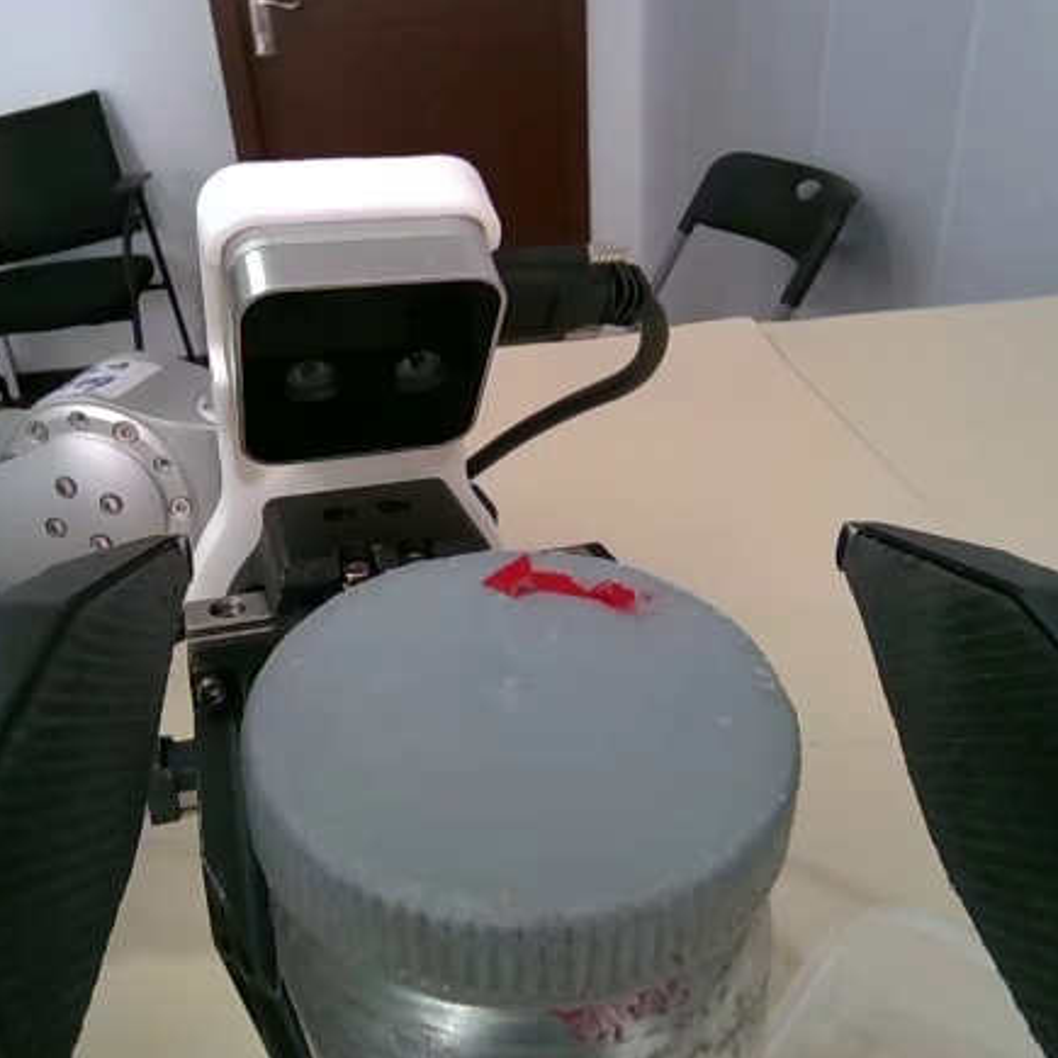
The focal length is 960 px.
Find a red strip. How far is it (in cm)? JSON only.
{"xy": [516, 577], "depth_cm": 9.7}
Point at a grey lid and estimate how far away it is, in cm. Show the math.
Pixel: (521, 796)
Opposite edges: (244, 778), (796, 778)
Size in the image = 796 - 244 = 552 px
True size ≈ 4.7 cm
Depth = focal length * true size / size in the image = 960 * 4.7 / 552 = 8.2 cm
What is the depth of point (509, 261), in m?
0.171
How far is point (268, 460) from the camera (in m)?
0.171
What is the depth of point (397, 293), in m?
0.146
